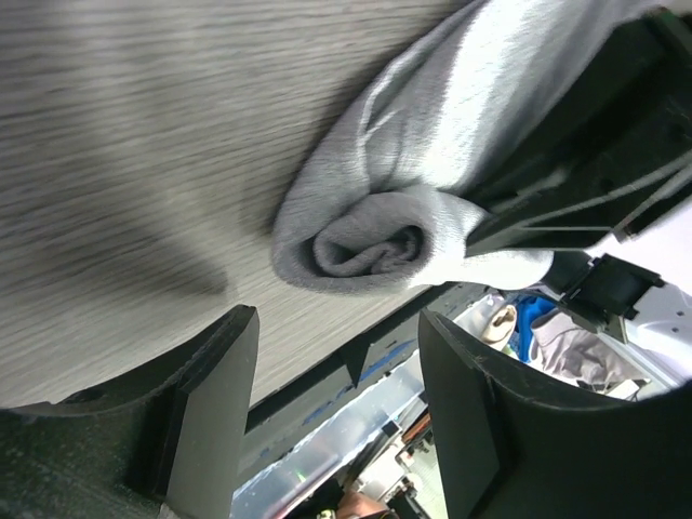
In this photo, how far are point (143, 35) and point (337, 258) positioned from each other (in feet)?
0.311

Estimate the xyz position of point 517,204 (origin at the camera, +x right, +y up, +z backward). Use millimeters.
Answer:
(83, 28, -207)

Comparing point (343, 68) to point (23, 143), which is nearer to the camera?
point (23, 143)

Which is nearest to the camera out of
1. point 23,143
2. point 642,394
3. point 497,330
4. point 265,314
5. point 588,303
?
point 23,143

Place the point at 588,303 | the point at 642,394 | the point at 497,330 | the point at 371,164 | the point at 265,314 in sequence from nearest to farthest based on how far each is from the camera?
the point at 371,164
the point at 265,314
the point at 588,303
the point at 497,330
the point at 642,394

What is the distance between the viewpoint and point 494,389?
0.077 metres

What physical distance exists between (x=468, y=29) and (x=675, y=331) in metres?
0.425

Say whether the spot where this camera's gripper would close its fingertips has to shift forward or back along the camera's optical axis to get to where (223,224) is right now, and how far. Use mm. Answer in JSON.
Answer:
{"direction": "back", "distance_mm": 27}

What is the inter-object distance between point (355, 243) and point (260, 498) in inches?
15.73

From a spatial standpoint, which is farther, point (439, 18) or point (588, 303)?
point (588, 303)

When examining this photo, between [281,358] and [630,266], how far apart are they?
0.418m

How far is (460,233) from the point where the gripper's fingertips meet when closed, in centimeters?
8.1

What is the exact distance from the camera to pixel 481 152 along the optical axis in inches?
8.26

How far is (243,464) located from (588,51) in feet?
1.101

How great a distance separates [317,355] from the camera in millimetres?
264

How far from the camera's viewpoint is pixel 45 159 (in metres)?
0.077

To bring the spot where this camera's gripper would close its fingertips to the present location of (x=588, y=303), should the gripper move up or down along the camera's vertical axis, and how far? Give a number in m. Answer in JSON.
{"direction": "down", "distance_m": 0.028}

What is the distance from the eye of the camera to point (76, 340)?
113 mm

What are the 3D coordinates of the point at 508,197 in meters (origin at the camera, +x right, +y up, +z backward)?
(0.086, 0.034, -0.226)

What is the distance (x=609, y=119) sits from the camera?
182 mm

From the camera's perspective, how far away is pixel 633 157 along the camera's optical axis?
167mm

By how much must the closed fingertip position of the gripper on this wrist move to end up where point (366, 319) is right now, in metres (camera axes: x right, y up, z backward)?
(0.016, -0.020, -0.134)

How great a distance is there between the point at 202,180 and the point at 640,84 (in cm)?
17.3

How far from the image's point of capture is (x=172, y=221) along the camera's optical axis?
0.356 ft

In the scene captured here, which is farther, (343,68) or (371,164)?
(371,164)

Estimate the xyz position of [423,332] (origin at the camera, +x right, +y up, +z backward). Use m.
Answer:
(0.025, -0.023, -0.139)

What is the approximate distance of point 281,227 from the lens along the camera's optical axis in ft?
0.443
